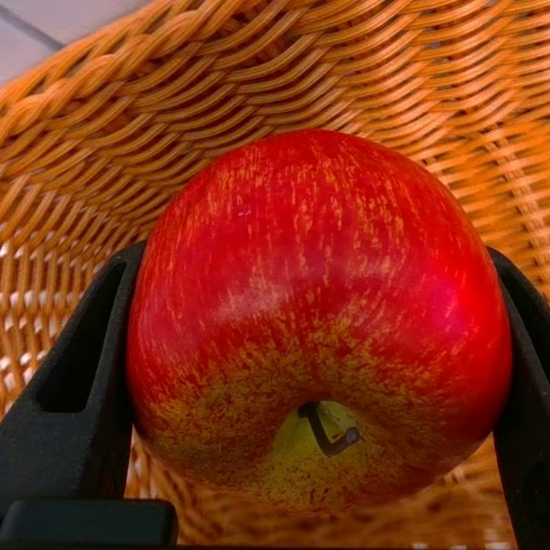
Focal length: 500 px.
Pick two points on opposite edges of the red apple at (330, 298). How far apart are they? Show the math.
True span: about 7.3 cm
Edges: (284, 507), (365, 140)
Span in the image = sqrt((365 - 284)^2 + (507 - 140)^2) = 376 px
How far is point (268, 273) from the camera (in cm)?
7.2
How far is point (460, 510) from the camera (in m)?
0.164
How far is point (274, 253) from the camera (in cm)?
7.3
